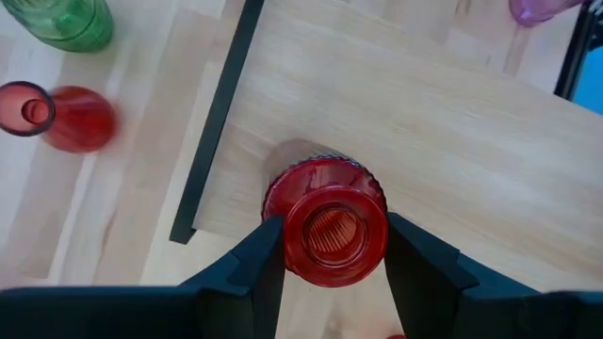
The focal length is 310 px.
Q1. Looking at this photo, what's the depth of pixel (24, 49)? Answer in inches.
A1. 12.7 in

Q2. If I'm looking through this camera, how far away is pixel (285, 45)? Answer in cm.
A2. 22.4 cm

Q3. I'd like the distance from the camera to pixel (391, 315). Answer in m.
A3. 0.413 m

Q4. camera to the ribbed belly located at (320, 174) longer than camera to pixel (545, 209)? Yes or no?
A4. no

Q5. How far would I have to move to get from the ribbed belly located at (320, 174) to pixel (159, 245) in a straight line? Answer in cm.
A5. 31.7 cm

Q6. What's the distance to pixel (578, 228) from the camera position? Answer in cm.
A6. 27.5 cm

